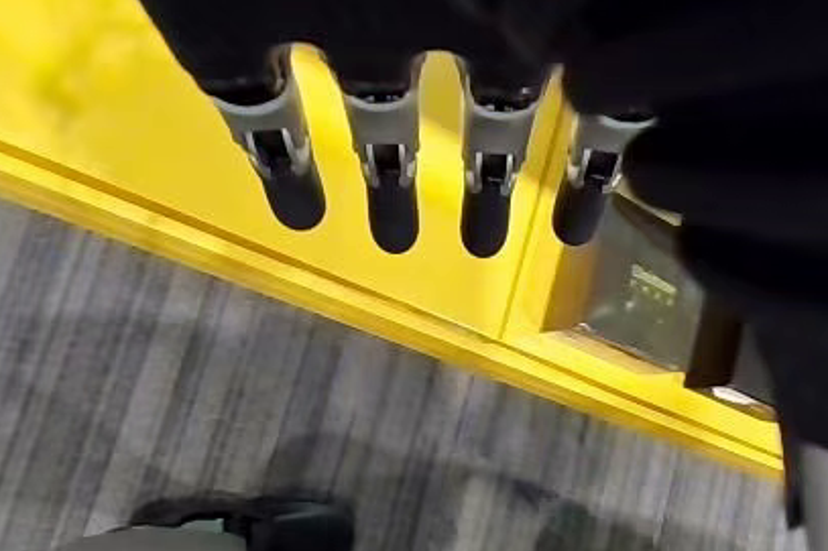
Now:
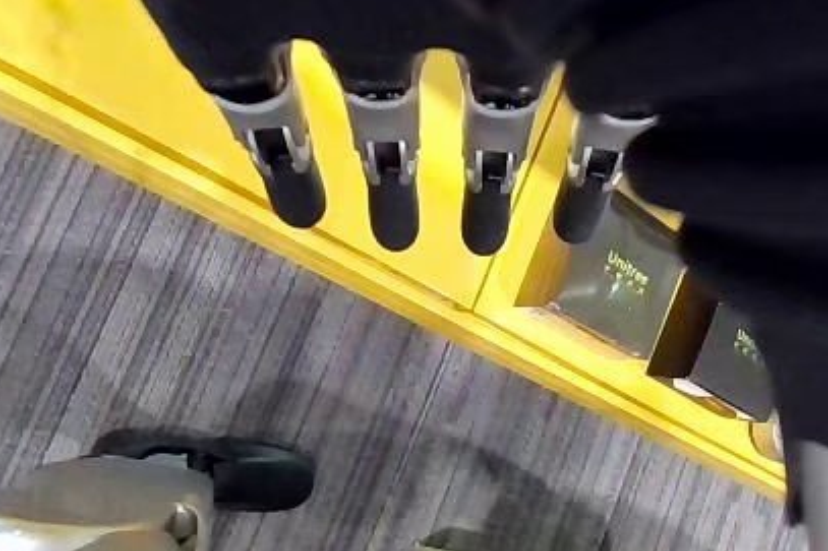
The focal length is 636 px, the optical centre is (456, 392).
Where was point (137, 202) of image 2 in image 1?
[152, 272]
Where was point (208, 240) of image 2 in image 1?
[225, 302]
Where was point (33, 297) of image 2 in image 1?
[58, 378]
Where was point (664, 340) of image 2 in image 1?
[698, 350]
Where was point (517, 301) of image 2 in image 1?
[544, 326]
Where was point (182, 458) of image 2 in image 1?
[217, 522]
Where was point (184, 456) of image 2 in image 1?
[219, 520]
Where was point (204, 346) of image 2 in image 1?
[231, 408]
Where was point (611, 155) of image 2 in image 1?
on the gripper
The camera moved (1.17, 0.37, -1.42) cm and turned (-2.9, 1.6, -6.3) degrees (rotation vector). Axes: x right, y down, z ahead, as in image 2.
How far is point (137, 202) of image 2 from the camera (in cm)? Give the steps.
Match in image 1: (152, 272)
Lens distortion: small
Without the rotation = (152, 272) rotated by (2.9, -1.6, 6.3) degrees = (143, 202)
Parallax in x = 143 − 137 = 6 px, too small to triangulate
Depth ≈ 54.6 cm
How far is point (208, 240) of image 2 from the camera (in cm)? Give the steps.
Match in image 1: (225, 302)
Lens distortion: small
Without the rotation = (225, 302) rotated by (2.9, -1.6, 6.3) degrees = (216, 241)
Parallax in x = 216 − 208 = 8 px, too small to triangulate
Depth ≈ 57.2 cm
